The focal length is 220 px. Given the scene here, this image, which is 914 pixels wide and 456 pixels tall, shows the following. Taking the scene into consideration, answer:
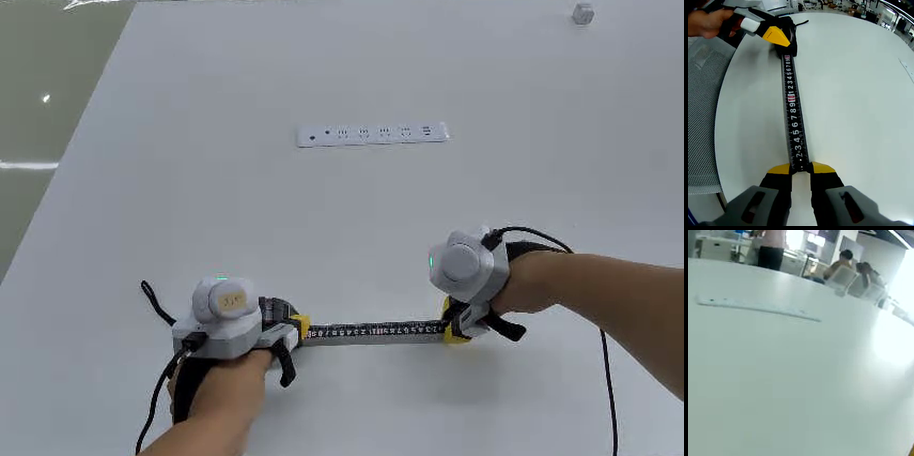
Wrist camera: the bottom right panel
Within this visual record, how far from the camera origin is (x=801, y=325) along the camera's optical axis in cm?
48.4

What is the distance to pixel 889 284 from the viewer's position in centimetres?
530.8

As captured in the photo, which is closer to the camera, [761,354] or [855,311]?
[761,354]

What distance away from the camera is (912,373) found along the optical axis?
56.8 cm

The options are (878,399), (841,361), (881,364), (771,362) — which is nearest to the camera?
(771,362)

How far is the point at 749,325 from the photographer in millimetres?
382

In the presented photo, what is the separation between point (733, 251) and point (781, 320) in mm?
2854

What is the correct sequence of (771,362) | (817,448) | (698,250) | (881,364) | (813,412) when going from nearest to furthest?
(817,448)
(813,412)
(771,362)
(881,364)
(698,250)

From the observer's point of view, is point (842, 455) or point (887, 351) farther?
point (887, 351)

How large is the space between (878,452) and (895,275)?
5.861m

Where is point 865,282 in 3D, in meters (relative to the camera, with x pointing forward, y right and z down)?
(3.560, 1.158, -1.058)

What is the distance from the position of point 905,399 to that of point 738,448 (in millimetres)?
355

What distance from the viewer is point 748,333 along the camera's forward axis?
13.85 inches

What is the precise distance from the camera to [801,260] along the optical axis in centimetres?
342.4

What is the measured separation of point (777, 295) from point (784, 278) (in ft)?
1.268

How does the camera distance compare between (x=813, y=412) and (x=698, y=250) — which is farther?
(x=698, y=250)

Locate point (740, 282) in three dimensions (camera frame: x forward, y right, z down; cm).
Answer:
(65.2, -17.3, -19.5)

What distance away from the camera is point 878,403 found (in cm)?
33.3

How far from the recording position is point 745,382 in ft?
0.794

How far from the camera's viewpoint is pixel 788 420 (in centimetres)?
21.8

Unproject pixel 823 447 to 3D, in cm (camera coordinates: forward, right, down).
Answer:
(20.6, 2.8, 10.2)

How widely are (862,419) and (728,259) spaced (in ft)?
9.762

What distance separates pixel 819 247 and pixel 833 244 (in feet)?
0.924
